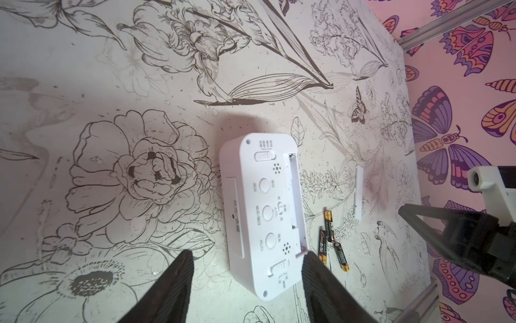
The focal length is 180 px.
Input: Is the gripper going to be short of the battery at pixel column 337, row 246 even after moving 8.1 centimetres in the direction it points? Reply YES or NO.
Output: YES
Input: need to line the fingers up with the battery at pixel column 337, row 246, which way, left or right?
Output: right
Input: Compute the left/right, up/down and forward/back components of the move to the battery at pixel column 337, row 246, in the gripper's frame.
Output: 13.9 centimetres to the right, then 15.4 centimetres down, then 13.2 centimetres forward
